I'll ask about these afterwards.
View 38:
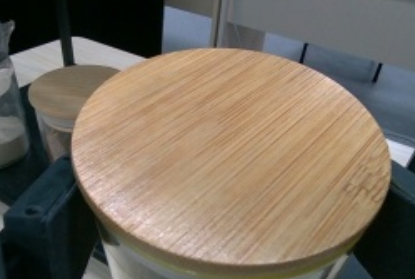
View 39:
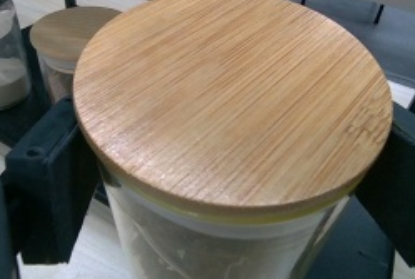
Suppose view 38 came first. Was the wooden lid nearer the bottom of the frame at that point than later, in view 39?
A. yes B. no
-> A. yes
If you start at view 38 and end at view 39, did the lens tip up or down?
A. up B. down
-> B. down
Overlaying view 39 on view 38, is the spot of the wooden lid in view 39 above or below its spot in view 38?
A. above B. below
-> A. above
